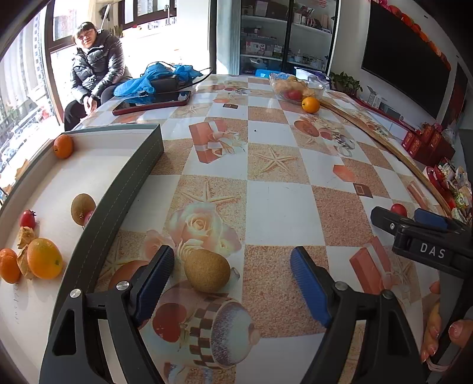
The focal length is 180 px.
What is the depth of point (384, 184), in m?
0.183
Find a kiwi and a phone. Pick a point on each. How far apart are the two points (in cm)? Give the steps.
Kiwi: at (206, 268), depth: about 9.5 cm
Phone: at (170, 99), depth: about 29.4 cm
Offset across the image: about 25.6 cm
Depth offset = 29.4 - 9.5 = 19.9 cm
Straight-line distance = sqrt(offset across the image^2 + depth offset^2) = sqrt(25.6^2 + 19.9^2) = 32.4 cm
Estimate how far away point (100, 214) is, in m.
0.104
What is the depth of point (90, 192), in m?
0.148
